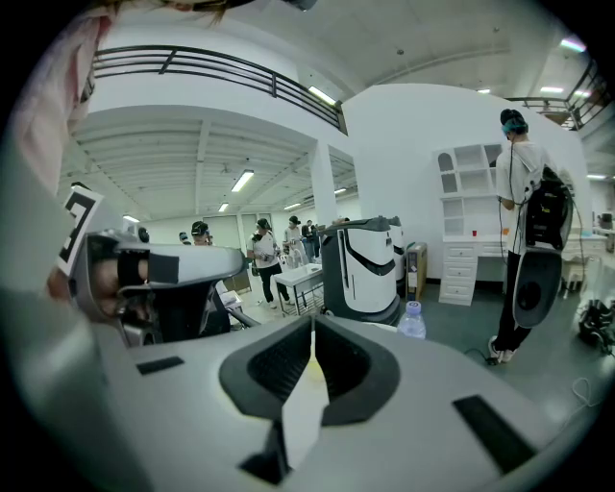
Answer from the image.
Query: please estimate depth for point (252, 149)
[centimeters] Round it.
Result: It's roughly 214 centimeters from the lens.
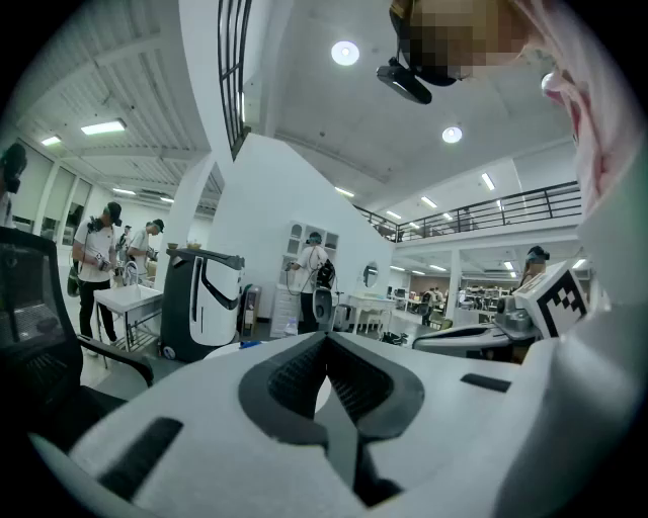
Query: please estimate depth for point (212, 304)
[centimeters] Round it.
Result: It's roughly 109 centimeters from the lens.
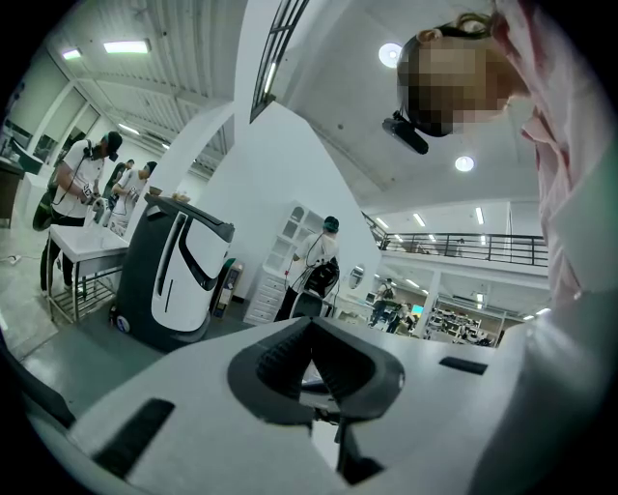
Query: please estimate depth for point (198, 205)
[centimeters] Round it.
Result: It's roughly 181 centimeters from the lens.
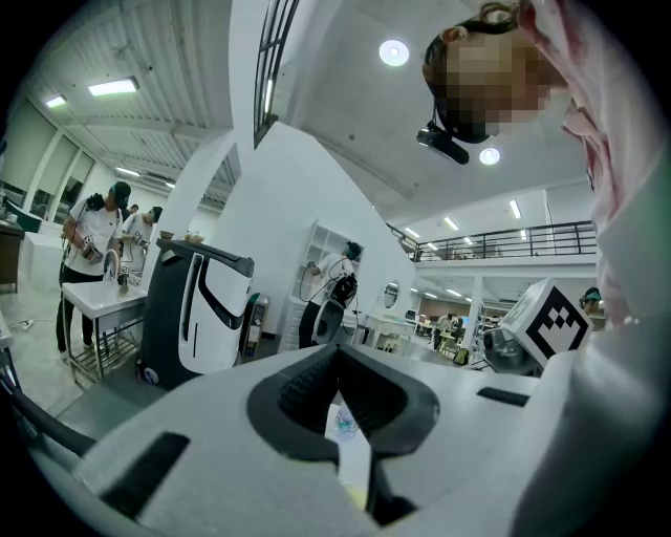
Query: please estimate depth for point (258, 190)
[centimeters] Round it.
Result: It's roughly 214 centimeters from the lens.
